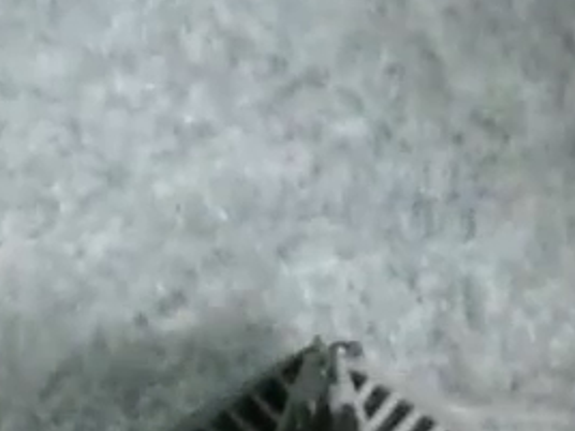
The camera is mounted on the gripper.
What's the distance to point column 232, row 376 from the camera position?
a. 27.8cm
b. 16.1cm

b.

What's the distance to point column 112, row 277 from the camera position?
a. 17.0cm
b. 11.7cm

a.

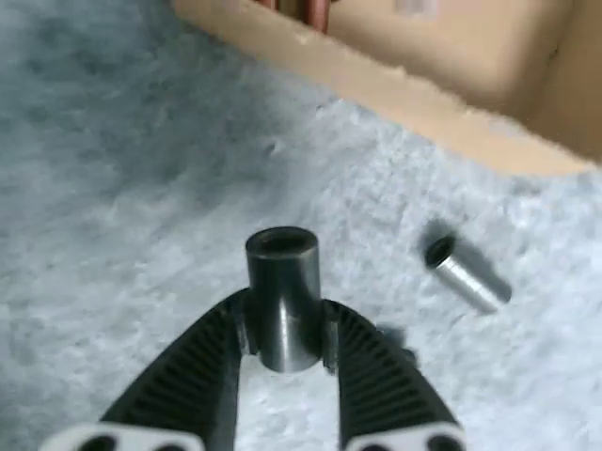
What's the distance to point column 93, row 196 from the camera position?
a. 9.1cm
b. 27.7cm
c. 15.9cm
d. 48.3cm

c.

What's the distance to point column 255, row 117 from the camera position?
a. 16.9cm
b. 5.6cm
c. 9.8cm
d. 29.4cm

a.

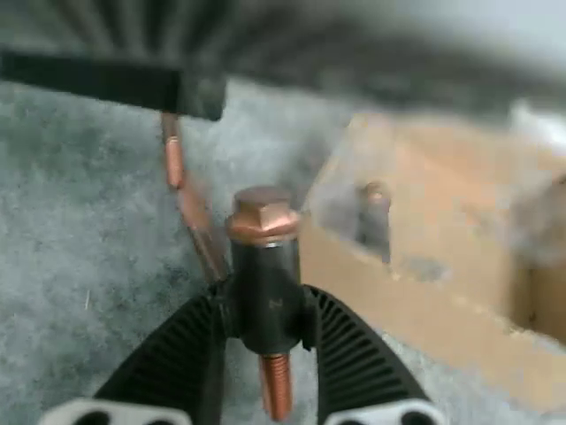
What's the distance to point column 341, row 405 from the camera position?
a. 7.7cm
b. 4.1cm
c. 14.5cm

a.

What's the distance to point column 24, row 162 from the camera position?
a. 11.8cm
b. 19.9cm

b.

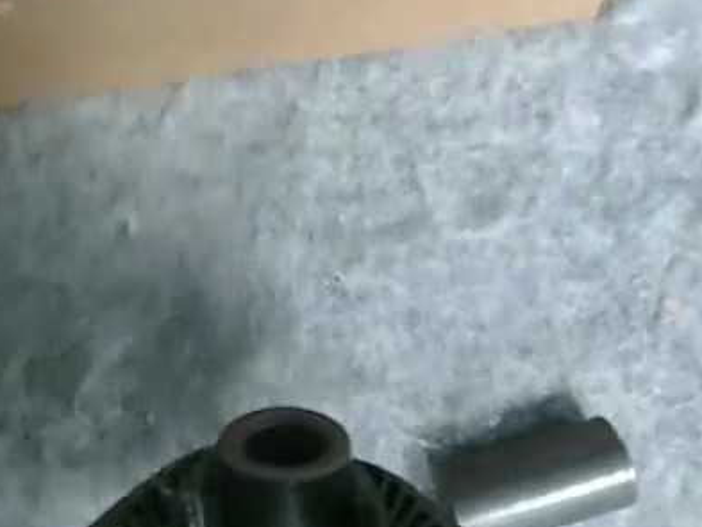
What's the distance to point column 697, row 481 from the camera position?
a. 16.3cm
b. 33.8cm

a.

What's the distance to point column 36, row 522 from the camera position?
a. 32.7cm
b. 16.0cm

b.

